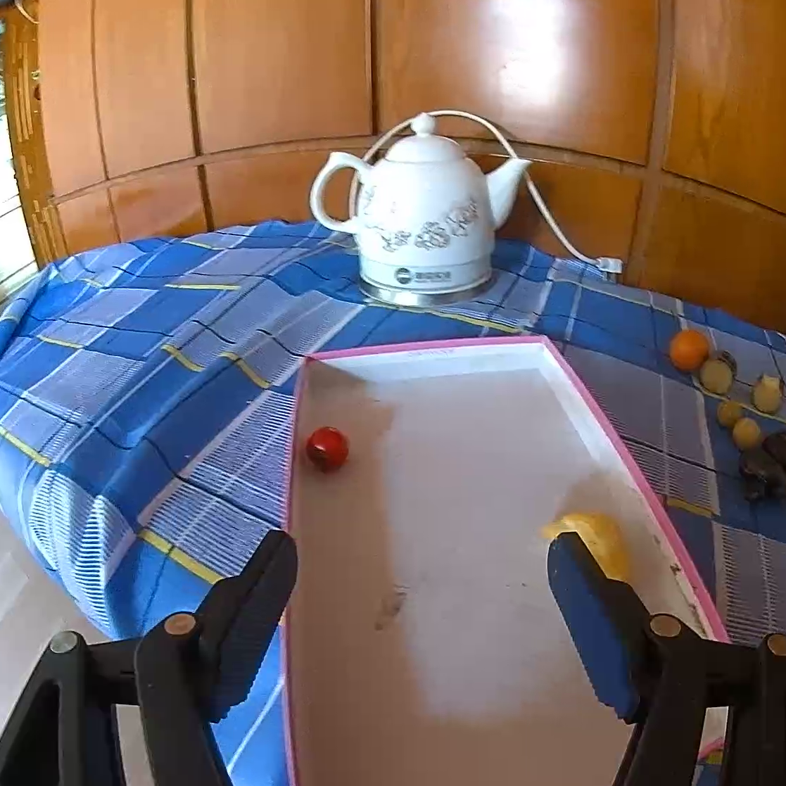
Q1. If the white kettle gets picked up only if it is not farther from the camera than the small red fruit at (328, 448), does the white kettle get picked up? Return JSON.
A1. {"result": "no"}

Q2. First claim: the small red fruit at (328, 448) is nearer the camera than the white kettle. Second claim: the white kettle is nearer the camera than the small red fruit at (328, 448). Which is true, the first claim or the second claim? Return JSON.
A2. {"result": "the first claim"}

